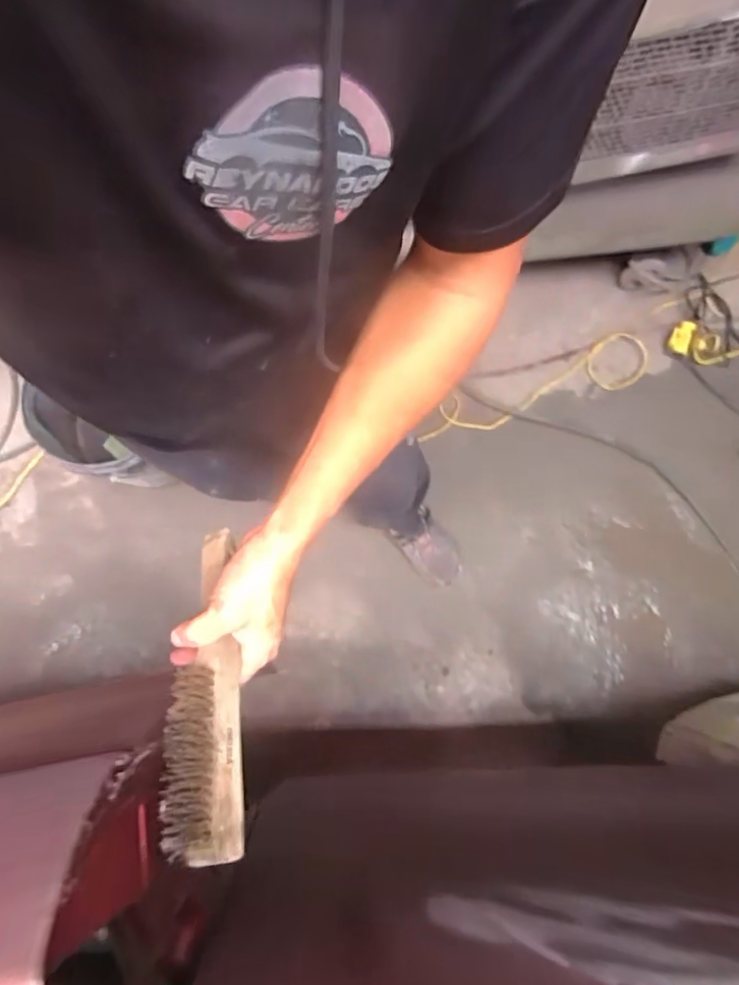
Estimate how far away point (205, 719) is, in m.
0.416
